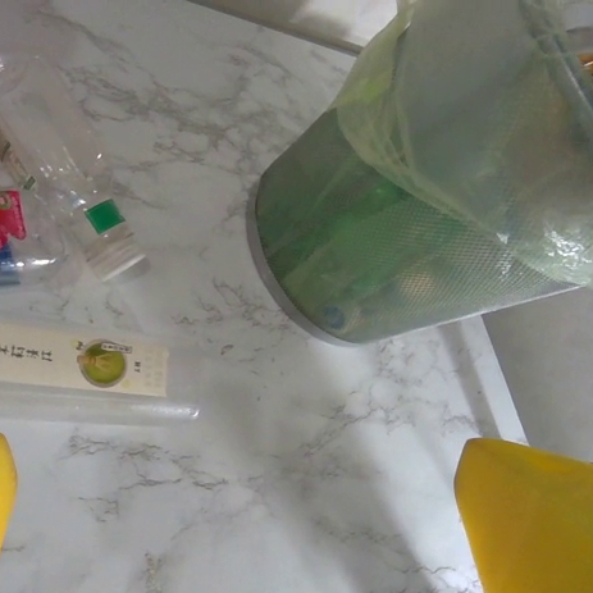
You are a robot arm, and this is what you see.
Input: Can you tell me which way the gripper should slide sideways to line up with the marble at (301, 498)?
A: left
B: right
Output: B
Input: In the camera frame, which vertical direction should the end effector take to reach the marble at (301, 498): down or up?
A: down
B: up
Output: A
